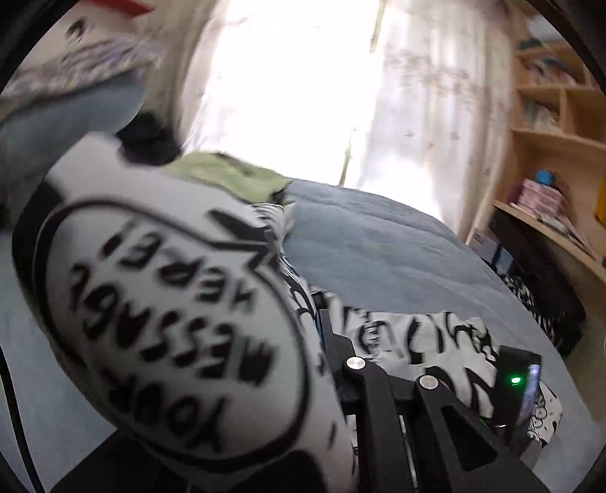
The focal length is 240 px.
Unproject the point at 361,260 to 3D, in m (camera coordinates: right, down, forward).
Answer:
(0.132, 0.030, 0.521)

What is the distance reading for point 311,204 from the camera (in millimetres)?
789

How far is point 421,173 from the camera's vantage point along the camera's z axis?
1124 millimetres

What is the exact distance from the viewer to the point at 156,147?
3.191ft

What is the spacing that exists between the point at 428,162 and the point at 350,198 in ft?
1.78

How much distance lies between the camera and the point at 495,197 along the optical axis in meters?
0.99

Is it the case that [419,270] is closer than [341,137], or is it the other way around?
[419,270]

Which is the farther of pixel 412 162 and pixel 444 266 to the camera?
pixel 412 162

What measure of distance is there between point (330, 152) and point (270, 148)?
1.061 feet

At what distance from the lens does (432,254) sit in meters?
0.65

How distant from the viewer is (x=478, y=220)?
111.7cm

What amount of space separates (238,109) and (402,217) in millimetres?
1003

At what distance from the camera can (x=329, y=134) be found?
1.14 m

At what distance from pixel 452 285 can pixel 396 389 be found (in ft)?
1.86

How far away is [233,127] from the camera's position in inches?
45.05

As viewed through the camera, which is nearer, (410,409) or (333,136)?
(410,409)

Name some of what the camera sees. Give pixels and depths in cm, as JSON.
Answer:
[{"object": "blue bedspread", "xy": [378, 258], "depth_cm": 54.4}]

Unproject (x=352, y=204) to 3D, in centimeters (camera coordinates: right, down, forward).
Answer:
(19.8, -16.9, 92.6)
